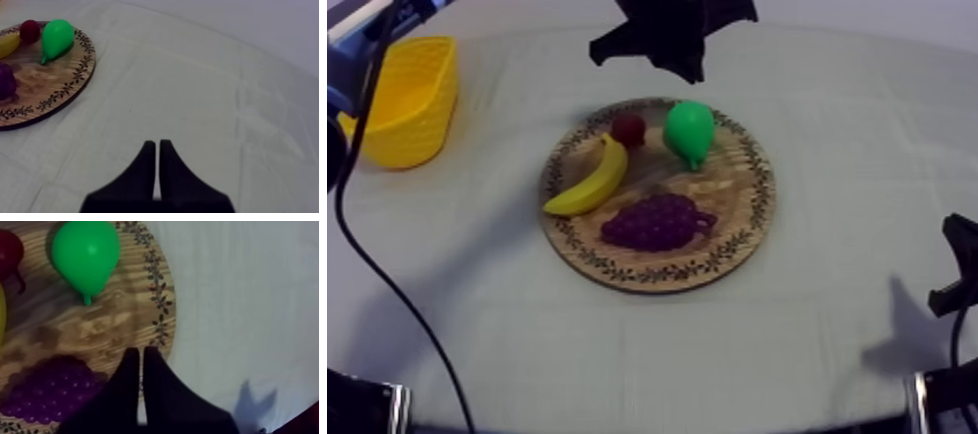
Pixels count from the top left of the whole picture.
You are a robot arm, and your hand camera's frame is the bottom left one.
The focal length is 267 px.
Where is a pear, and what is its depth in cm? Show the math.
Location: (86, 250)
Opposite edges: (62, 276), (116, 232)
Span in pixels = √((116 - 62)² + (276 - 232)²) = 70 px
Real span ≈ 6.8 cm
Depth = focal length · real span / span in pixels = 267 · 6.8 / 70 = 25.9 cm
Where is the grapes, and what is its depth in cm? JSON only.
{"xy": [48, 388], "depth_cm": 26.6}
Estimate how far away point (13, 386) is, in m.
0.274
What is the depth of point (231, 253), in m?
0.381
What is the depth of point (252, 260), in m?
0.399
